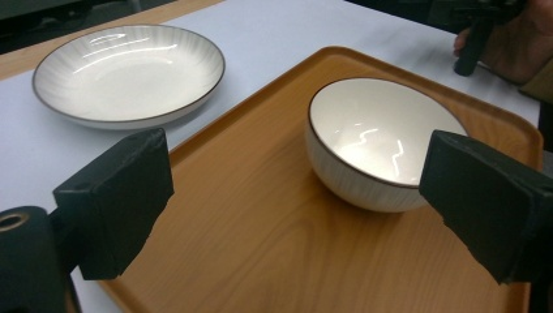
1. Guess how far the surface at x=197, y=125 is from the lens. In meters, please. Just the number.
0.282
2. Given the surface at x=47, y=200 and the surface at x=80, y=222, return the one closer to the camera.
surface at x=80, y=222
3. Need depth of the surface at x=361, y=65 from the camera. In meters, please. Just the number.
0.382
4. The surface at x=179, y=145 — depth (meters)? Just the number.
0.243
